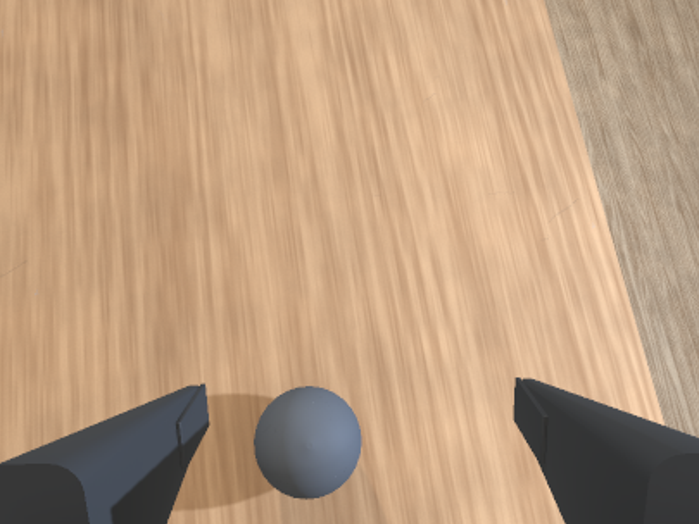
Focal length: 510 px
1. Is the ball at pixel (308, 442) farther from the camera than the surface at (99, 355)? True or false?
False.
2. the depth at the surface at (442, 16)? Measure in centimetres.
34.9 centimetres.
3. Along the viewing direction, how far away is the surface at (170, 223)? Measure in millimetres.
292 millimetres.
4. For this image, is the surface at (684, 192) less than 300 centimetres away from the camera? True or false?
True.
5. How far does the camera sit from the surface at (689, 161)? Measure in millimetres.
1180 millimetres.
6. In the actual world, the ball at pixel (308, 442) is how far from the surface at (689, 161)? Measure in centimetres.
128.4 centimetres.
